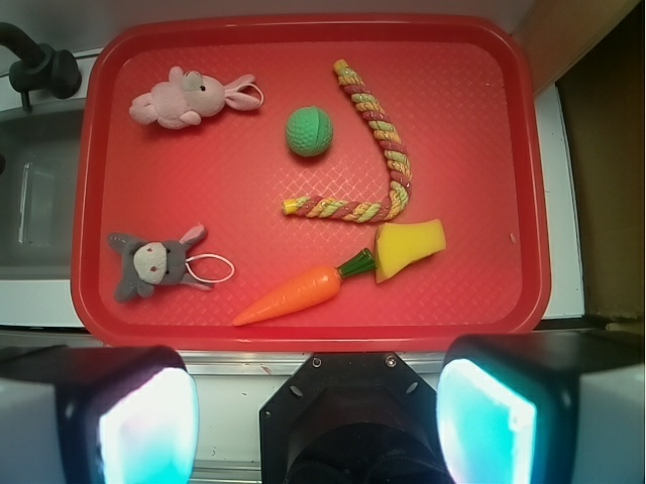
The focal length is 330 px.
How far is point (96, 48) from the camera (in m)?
0.338
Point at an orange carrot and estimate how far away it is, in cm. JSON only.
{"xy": [299, 292], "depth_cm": 28.0}
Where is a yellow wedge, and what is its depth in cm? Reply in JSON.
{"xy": [409, 247], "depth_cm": 27.2}
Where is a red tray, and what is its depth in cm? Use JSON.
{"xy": [465, 292], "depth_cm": 29.1}
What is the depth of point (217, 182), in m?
0.305
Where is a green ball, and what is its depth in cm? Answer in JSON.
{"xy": [310, 130], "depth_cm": 27.9}
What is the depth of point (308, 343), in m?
0.279
